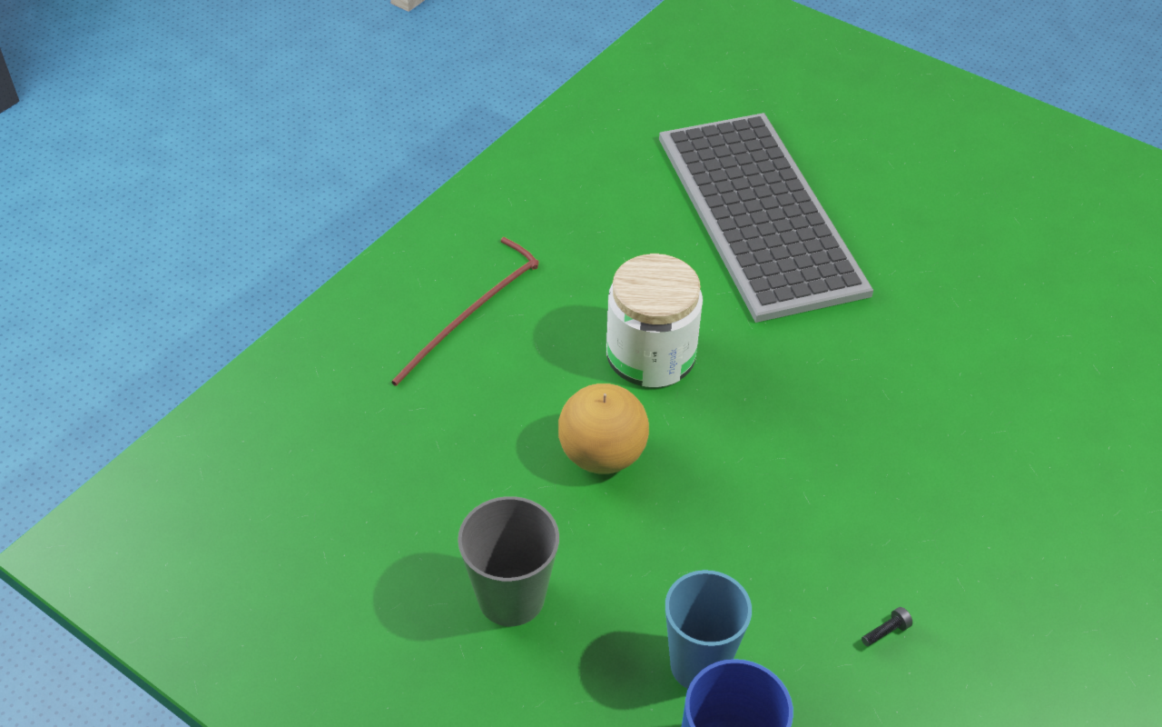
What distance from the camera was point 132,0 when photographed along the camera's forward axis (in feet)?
9.219

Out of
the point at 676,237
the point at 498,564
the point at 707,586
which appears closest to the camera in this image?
the point at 707,586

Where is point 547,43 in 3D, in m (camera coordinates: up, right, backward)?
(0.634, -0.066, -2.734)

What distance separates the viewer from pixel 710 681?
1057mm

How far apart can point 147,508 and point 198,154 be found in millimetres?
1381

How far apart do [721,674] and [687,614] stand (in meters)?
0.087

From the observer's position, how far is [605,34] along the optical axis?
2.755 metres

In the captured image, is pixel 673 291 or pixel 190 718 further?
pixel 673 291

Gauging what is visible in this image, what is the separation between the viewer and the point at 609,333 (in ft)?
4.375

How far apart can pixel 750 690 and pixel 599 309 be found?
0.480m

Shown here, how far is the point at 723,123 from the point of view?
1595 millimetres

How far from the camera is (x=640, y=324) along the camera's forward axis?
1287 mm

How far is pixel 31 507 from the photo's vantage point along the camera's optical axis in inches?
78.10

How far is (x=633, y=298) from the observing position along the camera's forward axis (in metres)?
1.286

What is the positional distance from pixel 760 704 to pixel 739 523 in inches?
8.24

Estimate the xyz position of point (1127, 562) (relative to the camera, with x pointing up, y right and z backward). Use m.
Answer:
(-0.177, 0.486, -1.225)
